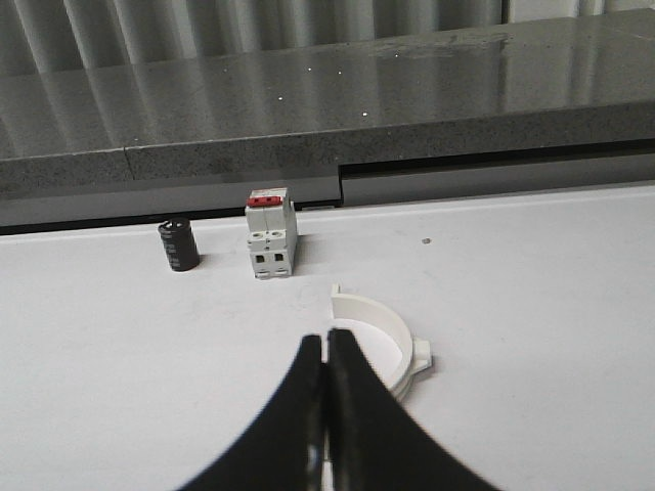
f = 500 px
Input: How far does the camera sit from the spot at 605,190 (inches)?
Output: around 21.4 inches
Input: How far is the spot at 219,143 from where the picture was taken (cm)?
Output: around 54.1 centimetres
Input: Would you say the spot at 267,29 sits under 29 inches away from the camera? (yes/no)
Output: no
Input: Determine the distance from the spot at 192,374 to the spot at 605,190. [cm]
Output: around 45.8 centimetres
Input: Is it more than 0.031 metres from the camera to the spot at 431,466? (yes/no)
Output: yes
